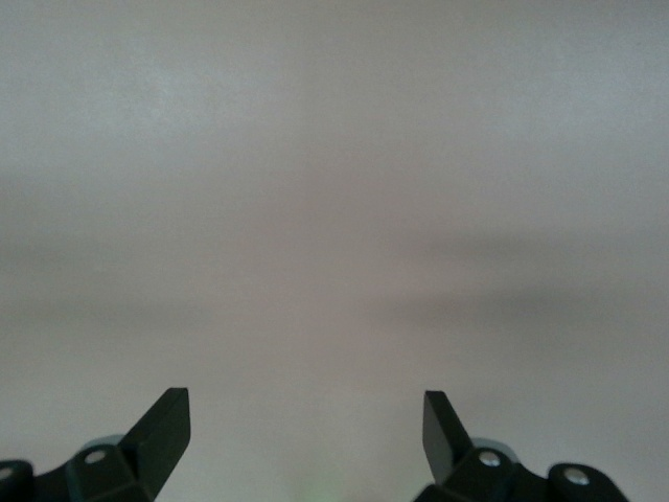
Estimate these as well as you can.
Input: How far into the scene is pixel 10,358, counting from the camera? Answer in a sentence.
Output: Seen from the camera, pixel 10,358 lies at a depth of 22.0 inches.
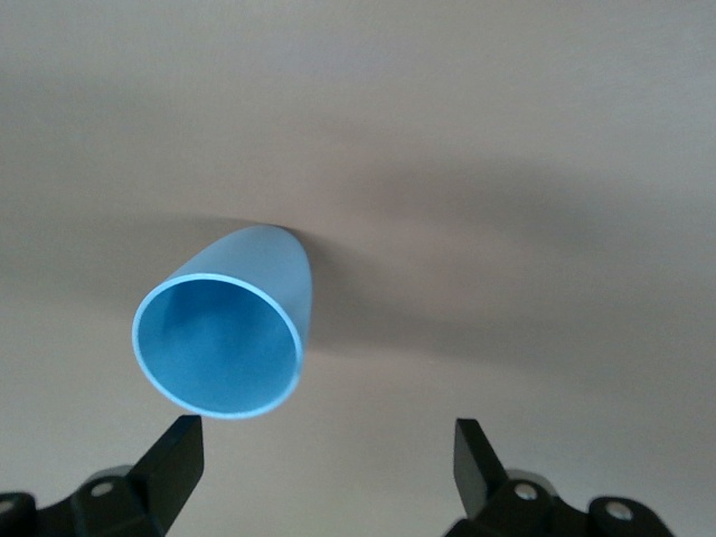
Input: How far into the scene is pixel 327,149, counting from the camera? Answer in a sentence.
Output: Seen from the camera, pixel 327,149 lies at a depth of 10.1 inches.
